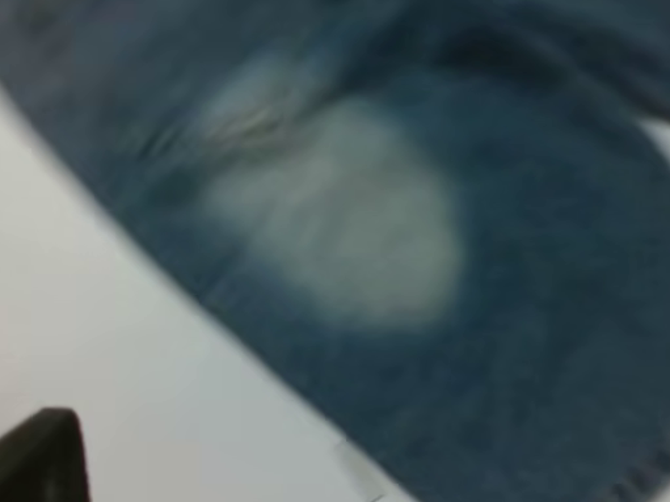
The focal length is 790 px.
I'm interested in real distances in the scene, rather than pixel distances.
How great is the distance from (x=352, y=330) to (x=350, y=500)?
7.9 centimetres

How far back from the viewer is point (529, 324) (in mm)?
385

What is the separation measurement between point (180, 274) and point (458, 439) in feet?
0.515

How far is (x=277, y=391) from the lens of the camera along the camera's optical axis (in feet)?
1.241

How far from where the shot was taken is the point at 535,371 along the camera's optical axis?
37.9 cm

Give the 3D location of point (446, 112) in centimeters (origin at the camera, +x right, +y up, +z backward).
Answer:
(5.8, 7.2, -41.1)

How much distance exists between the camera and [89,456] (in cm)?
37.3

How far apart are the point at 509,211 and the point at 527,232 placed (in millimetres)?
14

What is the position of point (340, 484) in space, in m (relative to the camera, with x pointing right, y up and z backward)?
(0.002, -0.108, -0.366)

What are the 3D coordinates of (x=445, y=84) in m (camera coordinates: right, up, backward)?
(0.058, 0.087, -0.414)

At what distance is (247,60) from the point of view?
1.361ft

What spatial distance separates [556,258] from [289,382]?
0.146 meters

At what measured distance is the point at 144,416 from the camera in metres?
0.377

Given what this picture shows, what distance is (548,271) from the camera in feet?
1.282

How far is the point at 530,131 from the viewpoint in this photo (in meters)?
0.408

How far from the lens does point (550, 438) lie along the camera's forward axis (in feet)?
1.216

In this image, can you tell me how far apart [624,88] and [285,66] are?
6.94 inches

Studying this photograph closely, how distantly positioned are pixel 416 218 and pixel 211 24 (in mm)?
148
